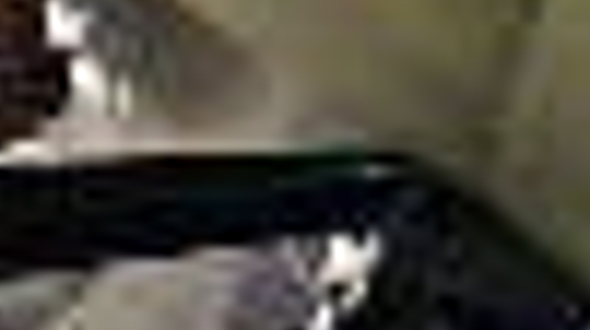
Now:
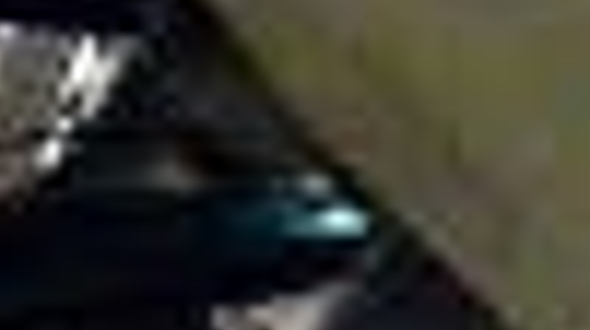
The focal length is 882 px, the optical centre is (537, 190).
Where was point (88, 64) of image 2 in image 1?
[345, 255]
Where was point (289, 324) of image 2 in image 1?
out of view
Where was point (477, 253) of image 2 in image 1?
out of view
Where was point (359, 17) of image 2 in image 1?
out of view
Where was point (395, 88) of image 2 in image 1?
out of view
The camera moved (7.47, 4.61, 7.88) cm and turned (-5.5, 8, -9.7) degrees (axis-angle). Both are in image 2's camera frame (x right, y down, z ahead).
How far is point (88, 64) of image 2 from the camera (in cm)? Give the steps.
In image 1: (345, 255)
Lens distortion: too large to triangulate
Depth ~ 62.2 cm
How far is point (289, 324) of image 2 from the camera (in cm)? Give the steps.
In image 1: out of view, so can't triangulate
Depth ~ 54.1 cm
